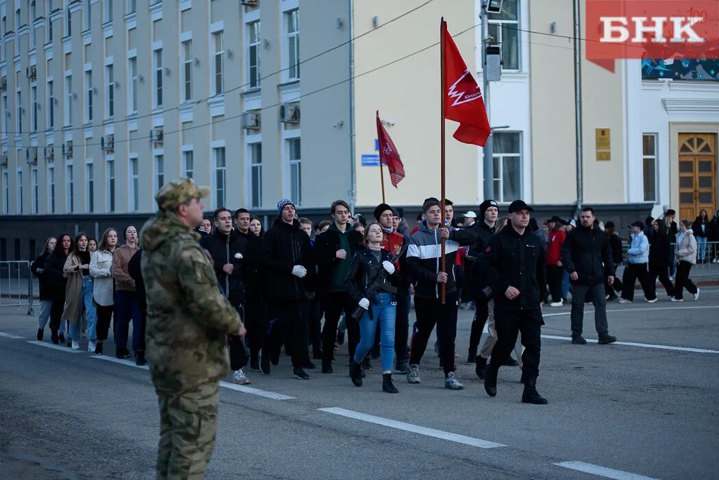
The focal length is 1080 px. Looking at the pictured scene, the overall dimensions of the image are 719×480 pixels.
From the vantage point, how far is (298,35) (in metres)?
28.8

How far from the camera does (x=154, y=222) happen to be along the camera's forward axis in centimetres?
571

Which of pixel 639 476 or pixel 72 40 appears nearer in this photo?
pixel 639 476

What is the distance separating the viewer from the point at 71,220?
4369 centimetres

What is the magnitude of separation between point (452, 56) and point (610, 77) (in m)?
18.0

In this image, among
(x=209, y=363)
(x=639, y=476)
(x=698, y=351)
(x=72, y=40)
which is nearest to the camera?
(x=209, y=363)

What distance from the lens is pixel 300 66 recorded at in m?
28.6

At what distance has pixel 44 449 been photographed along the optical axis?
27.2ft

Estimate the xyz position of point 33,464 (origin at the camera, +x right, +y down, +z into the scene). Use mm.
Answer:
(-2351, 1618, 7773)

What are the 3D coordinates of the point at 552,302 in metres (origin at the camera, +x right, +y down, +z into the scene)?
(3.92, 1.28, 21.95)

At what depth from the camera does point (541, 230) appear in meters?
23.2

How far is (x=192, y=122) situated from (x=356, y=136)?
9610mm

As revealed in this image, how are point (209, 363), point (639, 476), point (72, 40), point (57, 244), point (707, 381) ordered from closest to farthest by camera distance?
point (209, 363), point (639, 476), point (707, 381), point (57, 244), point (72, 40)

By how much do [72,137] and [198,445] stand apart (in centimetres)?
4046

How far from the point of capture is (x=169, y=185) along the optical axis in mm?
5695

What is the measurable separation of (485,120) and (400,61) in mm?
14820

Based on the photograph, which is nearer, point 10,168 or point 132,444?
point 132,444

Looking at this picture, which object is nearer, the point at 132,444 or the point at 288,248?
the point at 132,444

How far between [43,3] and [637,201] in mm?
29505

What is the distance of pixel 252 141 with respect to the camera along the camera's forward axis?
31.3 metres

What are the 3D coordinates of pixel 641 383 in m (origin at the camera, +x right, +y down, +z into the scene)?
(2.85, 1.46, 10.93)

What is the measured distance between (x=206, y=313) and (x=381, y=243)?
6901 mm

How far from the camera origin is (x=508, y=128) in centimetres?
2831
